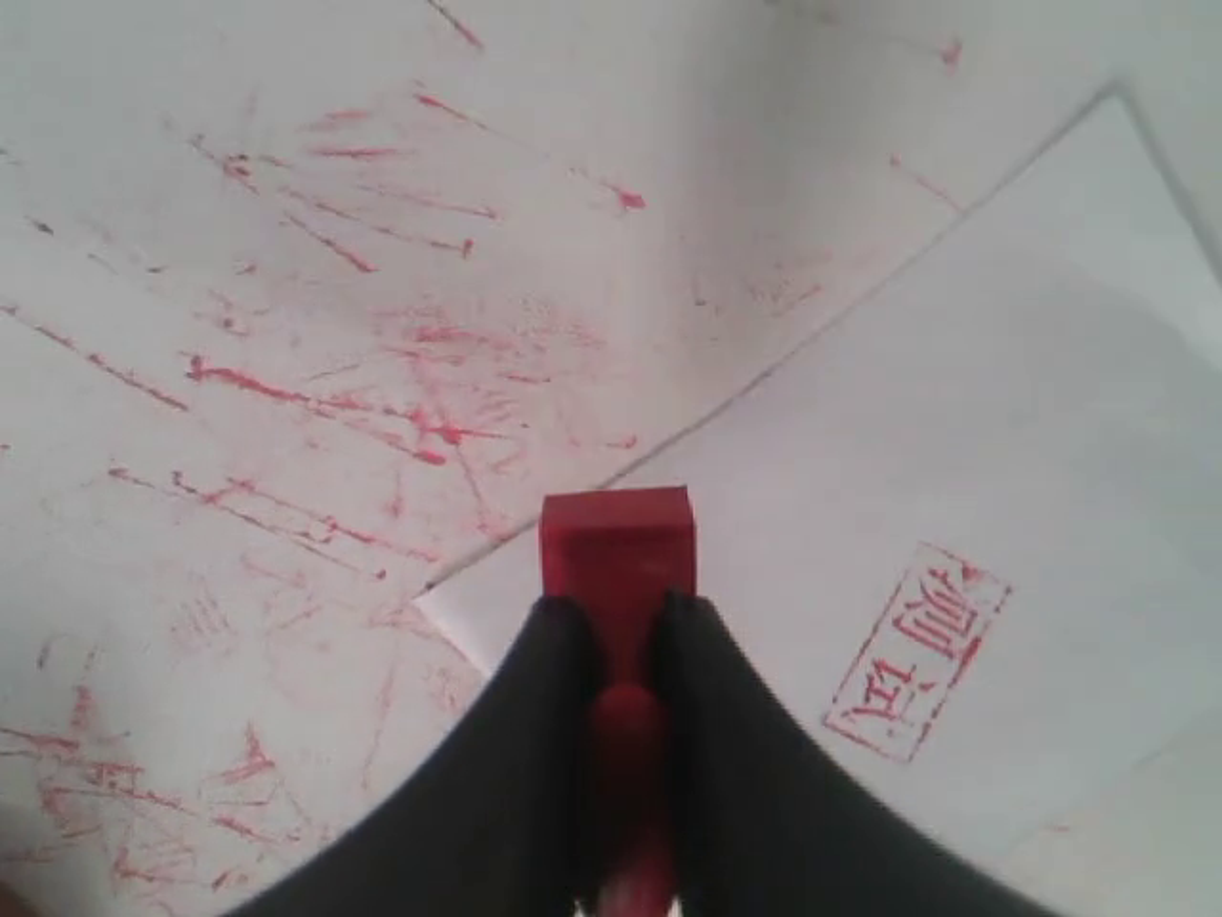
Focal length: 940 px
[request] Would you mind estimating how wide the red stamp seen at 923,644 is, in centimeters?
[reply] 2.0 cm.
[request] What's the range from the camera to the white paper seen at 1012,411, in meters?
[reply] 0.174 m.
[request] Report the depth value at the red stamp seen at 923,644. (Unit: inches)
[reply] 7.1 in.
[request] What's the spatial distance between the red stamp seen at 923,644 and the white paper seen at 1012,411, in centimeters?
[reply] 4.7 cm.
